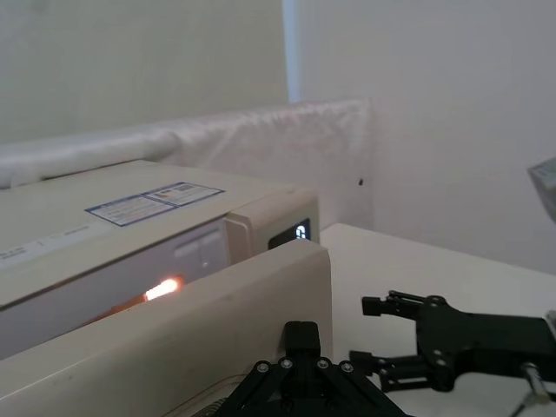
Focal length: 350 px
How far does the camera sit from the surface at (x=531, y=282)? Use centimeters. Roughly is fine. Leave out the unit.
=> 57
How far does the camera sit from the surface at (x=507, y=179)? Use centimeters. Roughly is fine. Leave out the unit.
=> 71
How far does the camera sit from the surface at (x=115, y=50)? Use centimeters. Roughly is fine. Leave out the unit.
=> 53
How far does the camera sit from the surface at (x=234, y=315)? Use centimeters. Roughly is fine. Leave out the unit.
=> 16
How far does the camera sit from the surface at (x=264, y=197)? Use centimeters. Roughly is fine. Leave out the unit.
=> 27
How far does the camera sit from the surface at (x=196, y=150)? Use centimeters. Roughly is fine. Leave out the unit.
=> 51
